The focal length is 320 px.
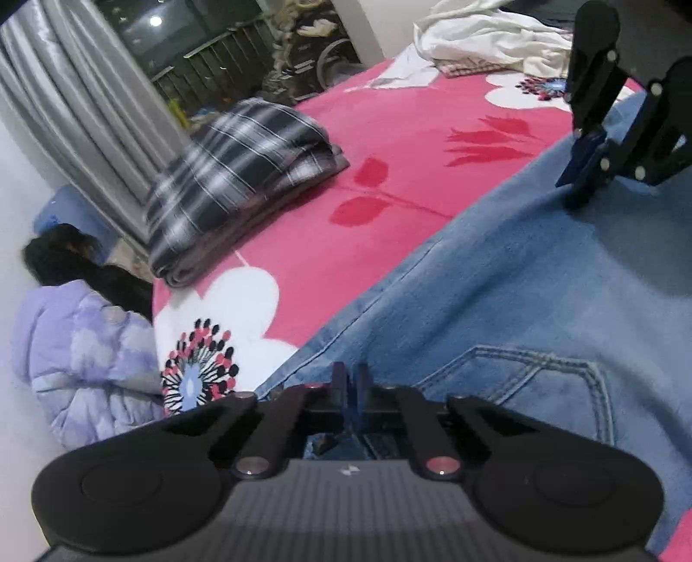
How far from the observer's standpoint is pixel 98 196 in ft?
3.494

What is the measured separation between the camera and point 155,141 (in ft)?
3.598

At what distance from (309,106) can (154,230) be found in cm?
40.8

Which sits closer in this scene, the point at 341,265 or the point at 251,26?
the point at 341,265

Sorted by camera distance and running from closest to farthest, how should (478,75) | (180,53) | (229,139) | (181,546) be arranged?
1. (181,546)
2. (229,139)
3. (478,75)
4. (180,53)

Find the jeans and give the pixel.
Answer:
(497,276)

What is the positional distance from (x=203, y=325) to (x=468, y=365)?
8.95 inches

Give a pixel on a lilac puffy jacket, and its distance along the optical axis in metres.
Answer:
(82,346), 0.431 metres

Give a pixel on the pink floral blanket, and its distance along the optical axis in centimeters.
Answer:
[411, 143], 32.9 centimeters

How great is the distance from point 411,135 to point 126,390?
594 mm

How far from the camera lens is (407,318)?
0.169 metres

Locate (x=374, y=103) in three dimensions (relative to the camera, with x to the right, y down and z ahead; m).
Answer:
(0.040, -0.312, 0.457)

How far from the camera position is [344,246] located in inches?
10.07

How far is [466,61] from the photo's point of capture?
414mm

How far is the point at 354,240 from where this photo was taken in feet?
0.841

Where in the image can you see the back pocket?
[540,389]

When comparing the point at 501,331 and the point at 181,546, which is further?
the point at 501,331

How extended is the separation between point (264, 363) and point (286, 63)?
2119 millimetres

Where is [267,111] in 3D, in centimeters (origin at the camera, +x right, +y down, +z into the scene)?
(-10.0, -22.8, 34.4)

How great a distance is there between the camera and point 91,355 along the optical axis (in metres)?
0.435

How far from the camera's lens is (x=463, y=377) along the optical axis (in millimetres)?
147
